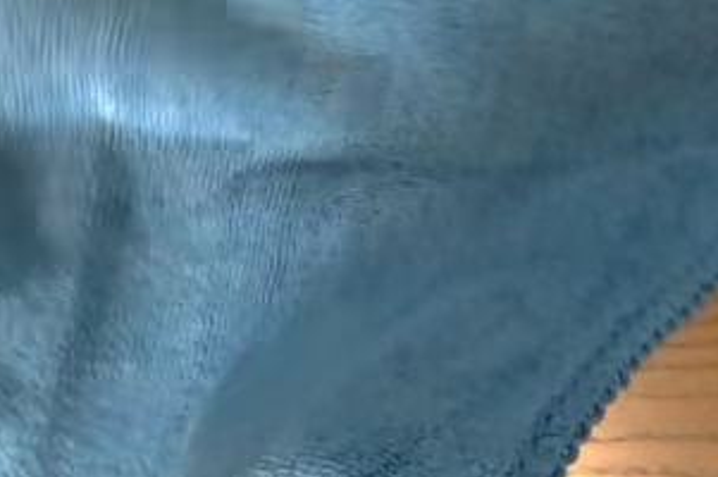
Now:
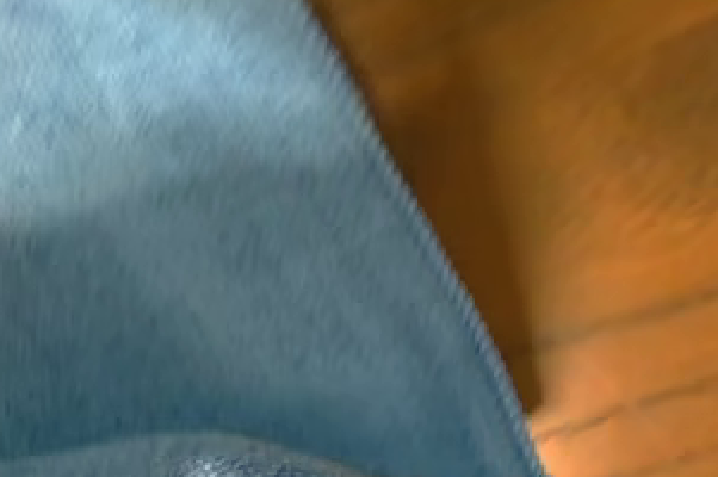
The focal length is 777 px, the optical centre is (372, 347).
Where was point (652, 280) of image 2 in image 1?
out of view
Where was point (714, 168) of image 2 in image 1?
out of view
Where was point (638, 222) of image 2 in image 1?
out of view
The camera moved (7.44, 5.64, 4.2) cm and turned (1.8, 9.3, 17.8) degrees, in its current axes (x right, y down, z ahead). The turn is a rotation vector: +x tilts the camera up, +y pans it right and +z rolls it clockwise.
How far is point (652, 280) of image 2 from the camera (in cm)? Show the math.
Same point in image 1: out of view, so can't triangulate
Depth ≈ 16.6 cm
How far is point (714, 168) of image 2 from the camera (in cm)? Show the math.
Same point in image 1: out of view, so can't triangulate
Depth ≈ 15.7 cm
